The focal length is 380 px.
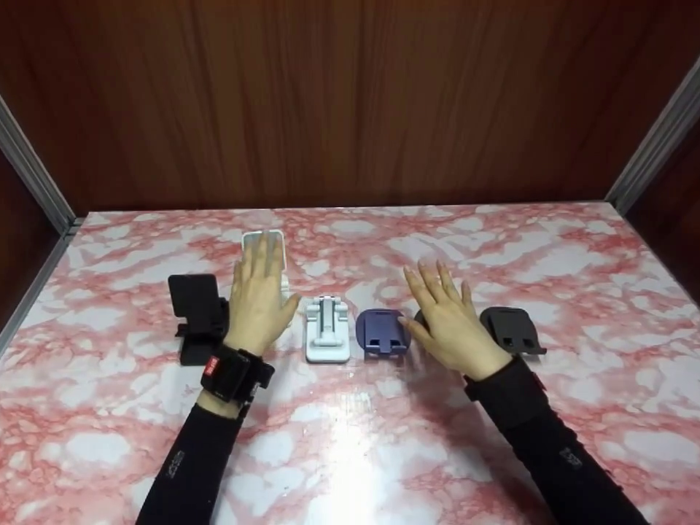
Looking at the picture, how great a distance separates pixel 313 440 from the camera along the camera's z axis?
1.625 feet

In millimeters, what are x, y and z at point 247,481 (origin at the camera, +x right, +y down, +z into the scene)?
(-125, 268, 456)

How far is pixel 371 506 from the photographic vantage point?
452 millimetres

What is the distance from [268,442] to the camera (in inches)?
19.26

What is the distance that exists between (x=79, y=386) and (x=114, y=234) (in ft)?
1.091

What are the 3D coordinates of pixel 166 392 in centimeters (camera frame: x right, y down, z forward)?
(-26.2, 18.6, 52.1)

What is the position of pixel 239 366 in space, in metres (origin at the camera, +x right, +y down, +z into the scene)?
(-0.118, 0.111, 0.399)

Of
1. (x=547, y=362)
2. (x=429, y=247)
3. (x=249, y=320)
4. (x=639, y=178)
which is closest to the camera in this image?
(x=249, y=320)

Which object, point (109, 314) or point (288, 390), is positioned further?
point (109, 314)

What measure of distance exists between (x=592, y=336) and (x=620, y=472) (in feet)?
0.644

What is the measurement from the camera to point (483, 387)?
42.4 cm

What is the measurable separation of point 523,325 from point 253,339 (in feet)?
1.376

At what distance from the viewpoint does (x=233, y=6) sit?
556 millimetres

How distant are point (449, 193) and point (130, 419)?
28.05 inches

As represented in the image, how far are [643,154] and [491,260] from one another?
1.237 ft

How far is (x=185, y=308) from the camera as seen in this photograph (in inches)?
20.94

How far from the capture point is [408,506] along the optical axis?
45.5 cm

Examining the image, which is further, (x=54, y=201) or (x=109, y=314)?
(x=54, y=201)

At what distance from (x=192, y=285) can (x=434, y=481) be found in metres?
0.400

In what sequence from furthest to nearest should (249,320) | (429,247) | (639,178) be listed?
(639,178) > (429,247) > (249,320)

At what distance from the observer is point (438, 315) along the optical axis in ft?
1.574

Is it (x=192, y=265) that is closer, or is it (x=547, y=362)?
(x=547, y=362)

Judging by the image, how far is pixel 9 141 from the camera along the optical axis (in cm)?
61.8
